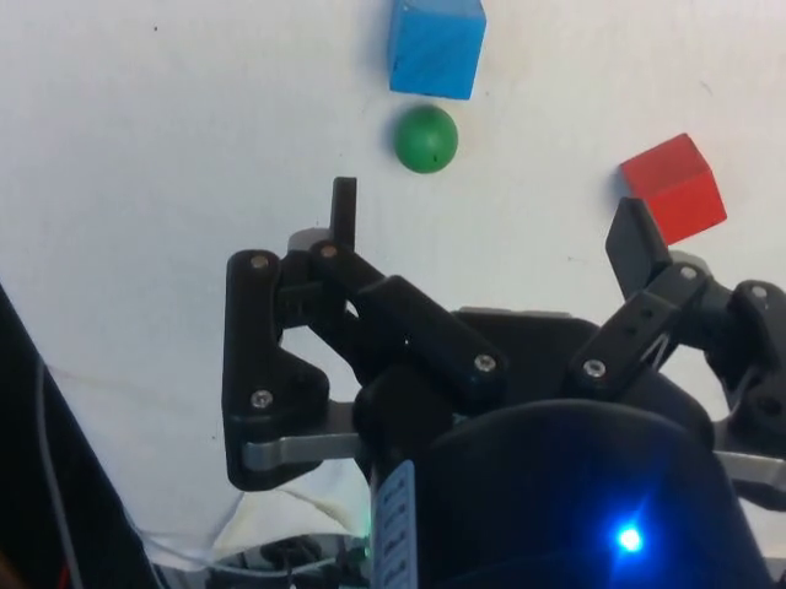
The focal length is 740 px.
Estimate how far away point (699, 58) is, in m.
0.491
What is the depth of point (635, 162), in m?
0.534
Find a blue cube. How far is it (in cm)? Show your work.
Position in the image: (435, 42)
Edge pixels: (390, 40), (479, 51)
Apparent size = √((479 - 390)² + (51 - 40)²) = 90 px
Real size ≈ 5.2 cm
Distance from the camera = focal length · real size / apparent size = 740 · 5.2 / 90 = 42.8 cm
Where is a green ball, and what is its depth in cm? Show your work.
Position in the image: (426, 134)
Edge pixels: (426, 106), (426, 172)
Apparent size = 172 - 106 = 66 px
Real size ≈ 4.2 cm
Distance from the camera = focal length · real size / apparent size = 740 · 4.2 / 66 = 47.1 cm
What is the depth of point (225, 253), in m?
0.585
